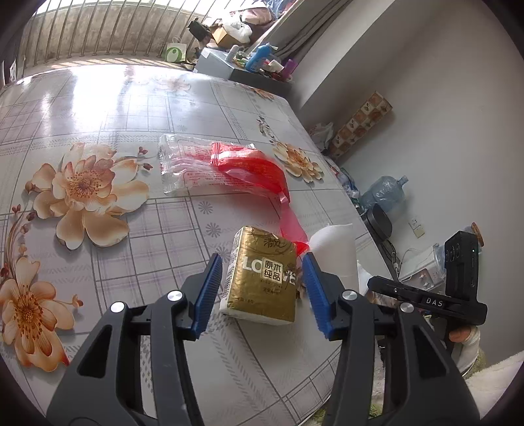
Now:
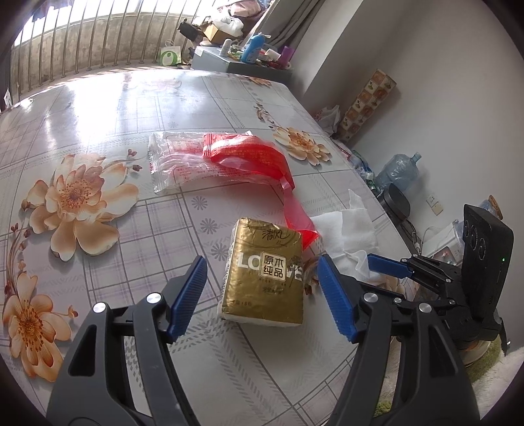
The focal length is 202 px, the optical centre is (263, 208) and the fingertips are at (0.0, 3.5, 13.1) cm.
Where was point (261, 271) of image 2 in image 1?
[263, 274]
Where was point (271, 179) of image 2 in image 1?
[270, 192]
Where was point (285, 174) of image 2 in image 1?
[284, 189]
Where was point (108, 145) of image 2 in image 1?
[119, 139]
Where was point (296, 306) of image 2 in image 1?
[290, 306]
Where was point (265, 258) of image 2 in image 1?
[266, 263]
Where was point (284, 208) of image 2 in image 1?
[280, 219]
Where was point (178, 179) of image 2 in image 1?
[187, 182]
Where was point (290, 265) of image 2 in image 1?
[286, 270]
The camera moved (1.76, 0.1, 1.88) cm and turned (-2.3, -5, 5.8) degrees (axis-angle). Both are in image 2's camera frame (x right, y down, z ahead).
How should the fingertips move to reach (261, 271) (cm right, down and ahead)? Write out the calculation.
In image 1: (263, 274)
Lens distortion: small
Corrected for the turn = (263, 274) rotated by (2.3, 5, -5.8) degrees = (287, 264)
Parallax in x = 287 − 261 = 26 px
Pixels from centre = 287 − 263 = 24 px
Depth = (focal length × move right − pixels from centre × move ahead) / parallax = (202 × 1.76 − 24 × 1.88) / 26 = (355.52 − 45.12) / 26 = 310.4 / 26 = 11.9 cm
Right of the camera ≈ -0.1 cm
Down from the camera ≈ 3.9 cm
From the fingertips = (right, down, depth) − fingertips = (-0.1, 3.9, 11.9) − (0.0, 3.5, 13.1) = (-0.1, 0.4, -1.2) cm
Between the fingers? yes
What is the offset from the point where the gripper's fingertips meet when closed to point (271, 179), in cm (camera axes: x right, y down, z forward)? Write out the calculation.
In image 1: (270, 192)
Lens distortion: small
Corrected for the turn = (270, 192) rotated by (2.3, 5, -5.8) degrees = (286, 182)
Parallax in x = 286 − 271 = 15 px
Pixels from centre = 286 − 263 = 23 px
Depth = (focal length × move right − pixels from centre × move ahead) / parallax = (202 × 1.76 − 23 × 1.88) / 15 = (355.52 − 43.24) / 15 = 312.28 / 15 = 20.8 cm
Right of the camera = (x − centre x) × depth / focal length = (271 − 263) × 20.8 / 202 = 0.8 cm
Down from the camera = (y − centre y) × depth / focal length = (179 − 208) × 20.8 / 202 = -3.0 cm
From the fingertips = (right, down, depth) − fingertips = (0.8, -3.0, 20.8) − (0.0, 3.5, 13.1) = (0.8, -6.5, 7.7) cm
Between the fingers? no
